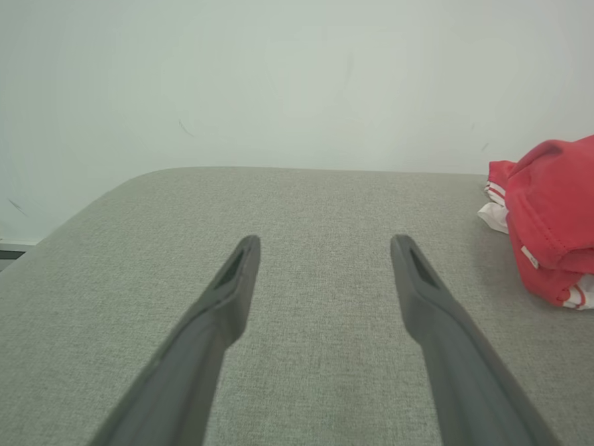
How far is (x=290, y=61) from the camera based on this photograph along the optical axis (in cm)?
57.2

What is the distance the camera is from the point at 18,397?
19.9 cm

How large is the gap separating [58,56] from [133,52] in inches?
5.80

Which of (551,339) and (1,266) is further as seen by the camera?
(1,266)

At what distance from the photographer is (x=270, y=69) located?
1.908ft

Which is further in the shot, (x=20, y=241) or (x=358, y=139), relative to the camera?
(x=20, y=241)

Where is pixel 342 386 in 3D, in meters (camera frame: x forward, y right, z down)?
(0.188, 0.028, 0.100)

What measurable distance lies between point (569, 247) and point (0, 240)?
112.7cm

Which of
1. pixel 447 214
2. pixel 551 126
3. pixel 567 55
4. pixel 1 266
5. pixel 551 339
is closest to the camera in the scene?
pixel 551 339

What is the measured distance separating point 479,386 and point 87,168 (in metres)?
0.829

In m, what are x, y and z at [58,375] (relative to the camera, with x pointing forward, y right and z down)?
(0.209, -0.156, 0.099)

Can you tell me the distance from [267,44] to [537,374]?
23.32 inches

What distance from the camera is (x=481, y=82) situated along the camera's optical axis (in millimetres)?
544

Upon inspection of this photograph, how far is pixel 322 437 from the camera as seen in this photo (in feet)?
0.551

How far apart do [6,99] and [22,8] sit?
18.0cm

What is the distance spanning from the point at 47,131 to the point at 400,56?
28.08 inches

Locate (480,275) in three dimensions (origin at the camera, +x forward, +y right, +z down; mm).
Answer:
(251, 154, 44)

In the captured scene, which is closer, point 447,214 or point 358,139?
point 447,214

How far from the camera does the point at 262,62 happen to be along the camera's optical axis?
0.578 m

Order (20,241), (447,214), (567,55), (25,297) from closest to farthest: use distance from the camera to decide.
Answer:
(25,297), (447,214), (567,55), (20,241)

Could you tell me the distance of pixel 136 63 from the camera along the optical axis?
0.603m

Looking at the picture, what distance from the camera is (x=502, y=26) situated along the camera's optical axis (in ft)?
1.647

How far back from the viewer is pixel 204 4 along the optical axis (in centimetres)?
55.0
